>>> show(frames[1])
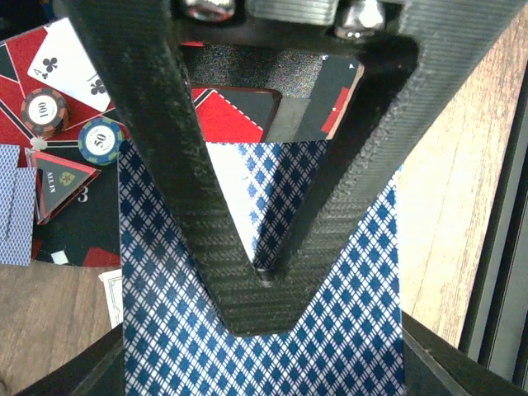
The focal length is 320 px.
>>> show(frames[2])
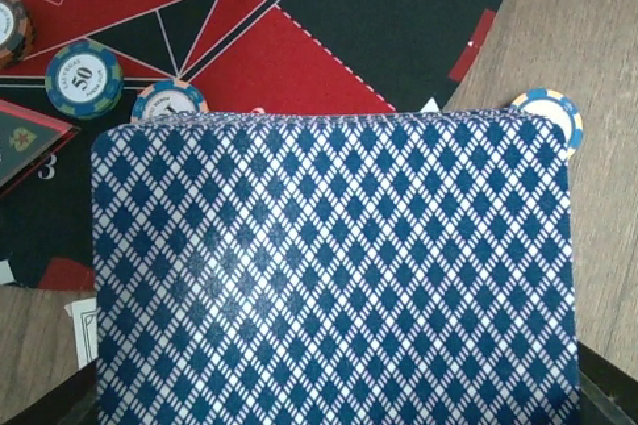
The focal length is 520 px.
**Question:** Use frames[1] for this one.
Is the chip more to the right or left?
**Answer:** Left

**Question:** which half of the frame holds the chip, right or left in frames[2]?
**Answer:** Left

